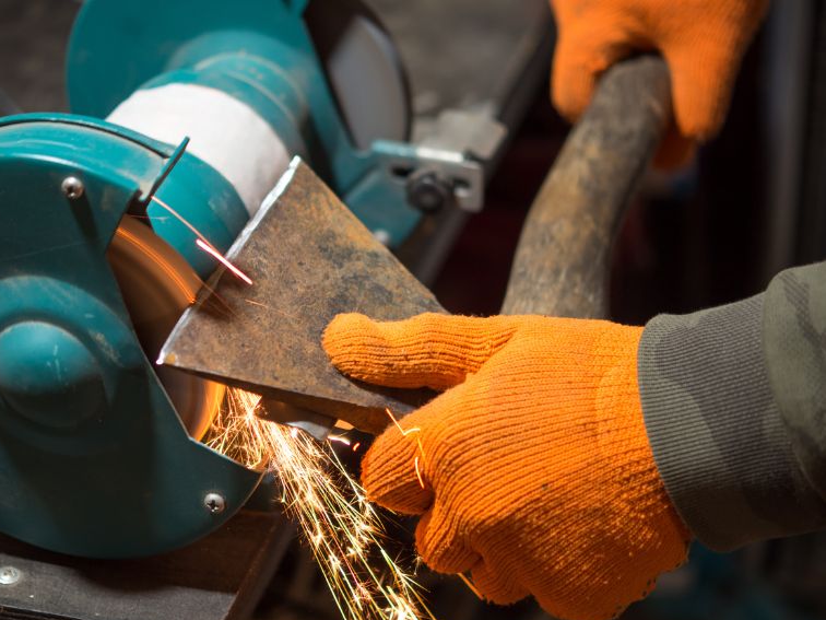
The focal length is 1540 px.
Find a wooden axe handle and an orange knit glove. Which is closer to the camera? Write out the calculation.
Wooden axe handle: at (589, 195), depth ≈ 71.0 cm
Orange knit glove: at (520, 455), depth ≈ 53.6 cm
Depths: 53.6 < 71.0
Closer to the camera: orange knit glove
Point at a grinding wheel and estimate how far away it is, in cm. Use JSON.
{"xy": [161, 311], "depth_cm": 56.9}
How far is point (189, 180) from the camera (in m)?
0.587
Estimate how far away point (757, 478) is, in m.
0.526
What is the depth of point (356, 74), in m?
0.756
